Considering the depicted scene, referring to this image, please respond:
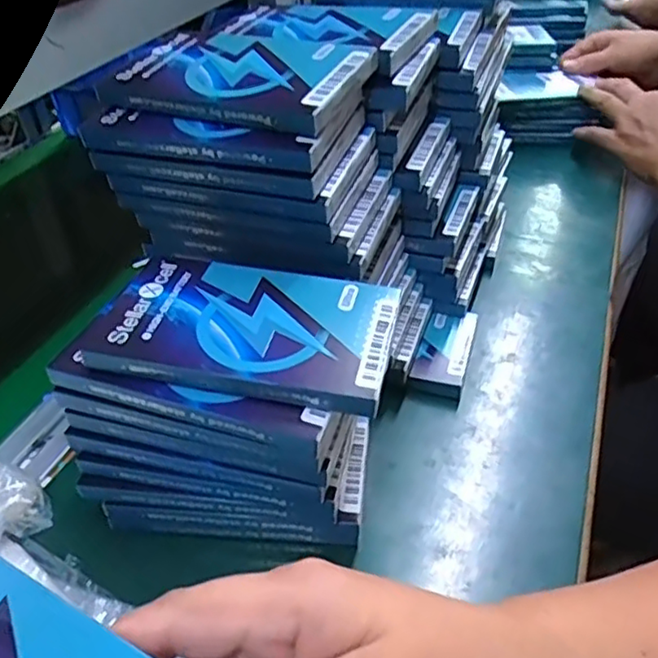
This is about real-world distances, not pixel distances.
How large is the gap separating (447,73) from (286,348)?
0.233m

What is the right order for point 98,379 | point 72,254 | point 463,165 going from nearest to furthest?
1. point 98,379
2. point 463,165
3. point 72,254

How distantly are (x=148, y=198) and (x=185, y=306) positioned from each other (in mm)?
92

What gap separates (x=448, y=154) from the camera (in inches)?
17.11

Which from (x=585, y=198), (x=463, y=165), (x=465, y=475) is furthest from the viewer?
(x=585, y=198)

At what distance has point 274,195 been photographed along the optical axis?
0.324 meters

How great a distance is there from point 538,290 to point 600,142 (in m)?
0.247

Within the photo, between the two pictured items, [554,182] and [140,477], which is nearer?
[140,477]

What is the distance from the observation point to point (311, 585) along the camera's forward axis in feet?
0.608

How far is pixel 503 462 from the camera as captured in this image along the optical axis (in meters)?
0.378

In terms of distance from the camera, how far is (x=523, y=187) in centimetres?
64.8

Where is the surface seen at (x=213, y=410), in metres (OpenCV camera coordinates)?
(-0.051, 0.036, 0.282)

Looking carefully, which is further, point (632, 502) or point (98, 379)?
point (632, 502)

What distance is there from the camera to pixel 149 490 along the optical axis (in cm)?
32.6

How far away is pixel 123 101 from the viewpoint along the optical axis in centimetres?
34.3

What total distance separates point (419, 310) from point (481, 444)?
4.18 inches

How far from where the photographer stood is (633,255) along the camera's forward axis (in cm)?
69.2

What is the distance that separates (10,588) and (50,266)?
2.440 feet

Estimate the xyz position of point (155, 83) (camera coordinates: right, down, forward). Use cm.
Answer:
(-9.2, -13.0, 33.9)

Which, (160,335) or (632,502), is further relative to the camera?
(632,502)

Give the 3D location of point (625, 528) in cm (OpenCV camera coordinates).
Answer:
(32.3, 21.6, 69.7)

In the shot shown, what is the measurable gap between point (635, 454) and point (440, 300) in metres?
0.345

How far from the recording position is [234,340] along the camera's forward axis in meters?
0.288
